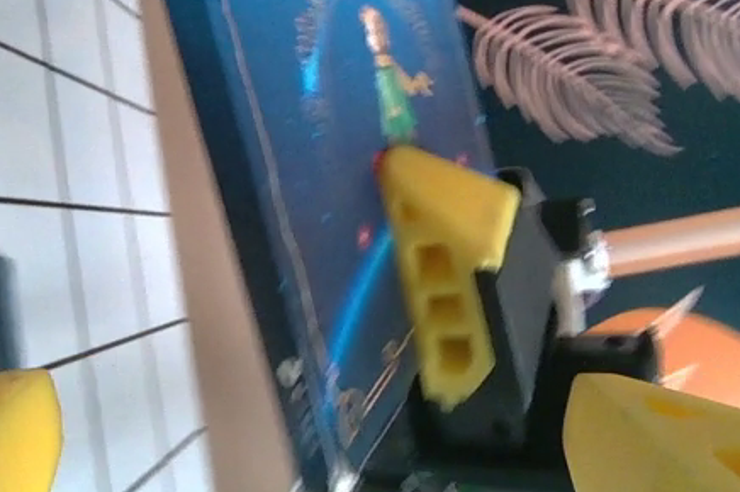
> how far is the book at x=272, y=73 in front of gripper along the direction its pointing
Approximately 5.9 centimeters.
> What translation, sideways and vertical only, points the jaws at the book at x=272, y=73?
Left 0.8 centimeters, up 2.8 centimeters.
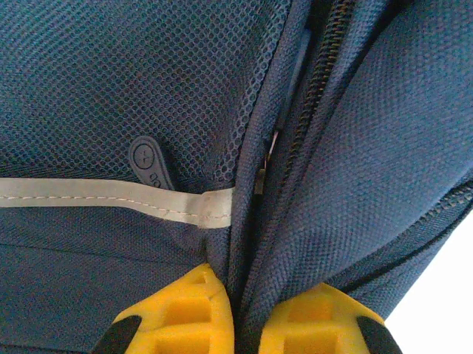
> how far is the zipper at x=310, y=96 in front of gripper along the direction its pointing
Approximately 0.8 centimeters.
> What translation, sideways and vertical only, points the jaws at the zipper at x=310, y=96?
Right 1.8 centimeters, up 5.8 centimeters.
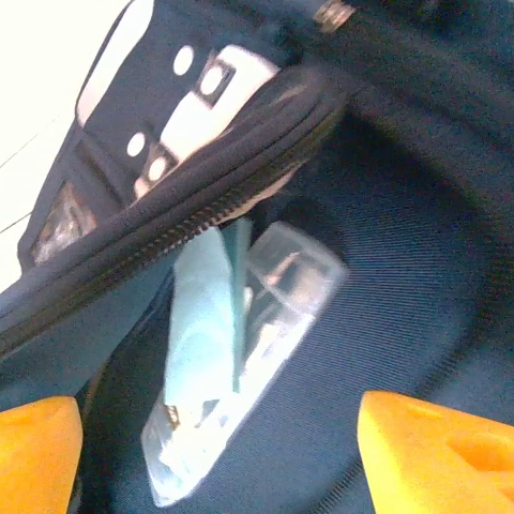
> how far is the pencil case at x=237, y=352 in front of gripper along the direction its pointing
Approximately 7.5 centimeters.
